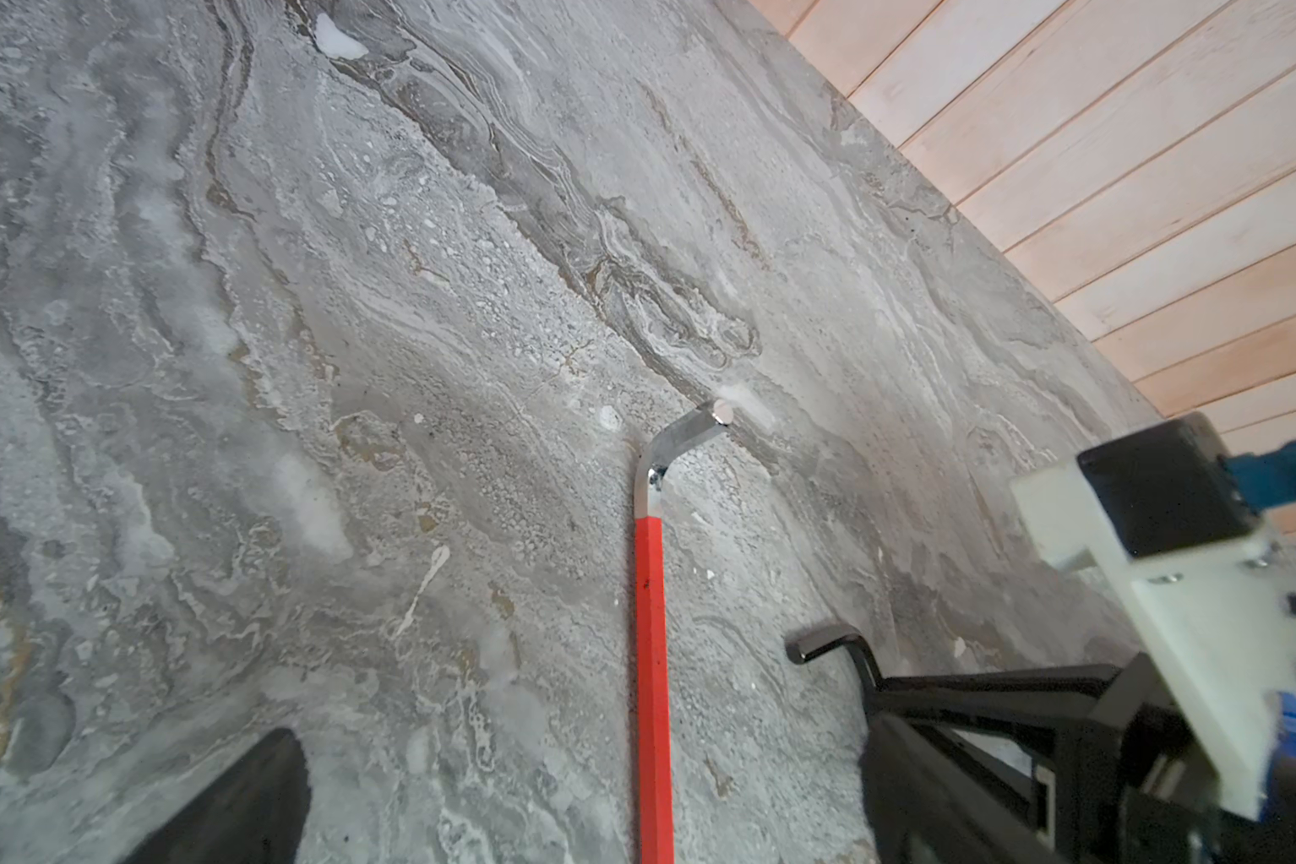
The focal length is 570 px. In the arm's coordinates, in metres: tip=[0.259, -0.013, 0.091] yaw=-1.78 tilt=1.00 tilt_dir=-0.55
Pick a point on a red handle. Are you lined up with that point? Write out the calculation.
Red handle: at (657, 845)
Spot straight below the gripper: (439, 745)
Offset right in the image ≈ 0.069 m
Offset up in the image ≈ -0.027 m
Image right, in the arm's axes = (cos(yaw), sin(yaw)) = (cos(-1.78), sin(-1.78)) = (-0.208, -0.978)
Image up, in the arm's axes = (-sin(yaw), cos(yaw)) = (0.978, -0.208)
Move = offset right · image right + offset up · image up = 0.069 · (-0.208, -0.978) + (-0.027) · (0.978, -0.208) = (-0.041, -0.062) m
Target = tip + move = (0.259, -0.013) + (-0.041, -0.062) = (0.218, -0.075) m
Length of the move = √((-0.041)² + (-0.062)²) = 0.074 m
Lined up (within 0.02 m)? 0.074 ≥ 0.02, so no
